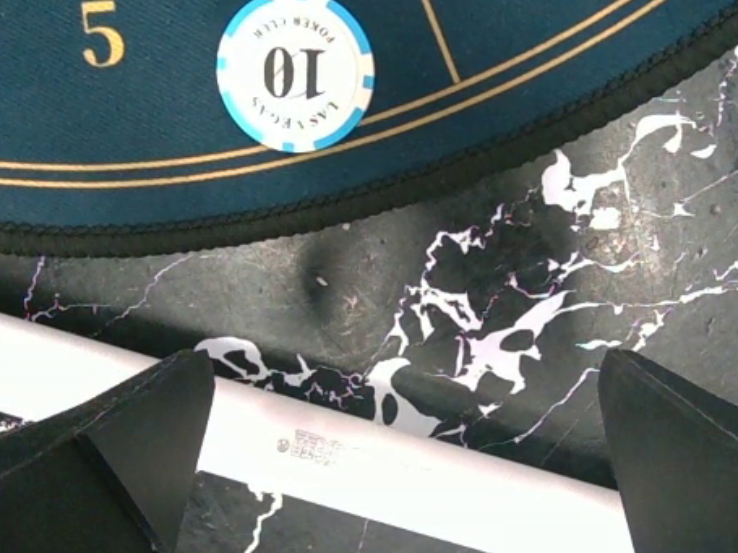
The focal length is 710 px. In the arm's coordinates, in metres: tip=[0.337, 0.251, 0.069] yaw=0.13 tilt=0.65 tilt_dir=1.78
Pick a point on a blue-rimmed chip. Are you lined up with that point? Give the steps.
Blue-rimmed chip: pixel (294, 55)
Going straight down, the gripper lands at: (414, 300)
Offset right in the picture ≈ -0.031 m
Offset up in the picture ≈ 0.067 m
Picture right, in the arm's axes = (cos(yaw), sin(yaw)) = (cos(0.13), sin(0.13)) = (0.992, 0.130)
Picture up, in the arm's axes = (-sin(yaw), cos(yaw)) = (-0.130, 0.992)
Move = offset right × picture right + offset up × picture up = -0.031 × (0.992, 0.130) + 0.067 × (-0.130, 0.992) = (-0.039, 0.062) m
Target = tip + move = (0.337, 0.251) + (-0.039, 0.062) = (0.298, 0.313) m
Distance to move = √((-0.039)² + 0.062²) = 0.073 m
Lined up (within 0.02 m)? 0.073 ≥ 0.02, so no
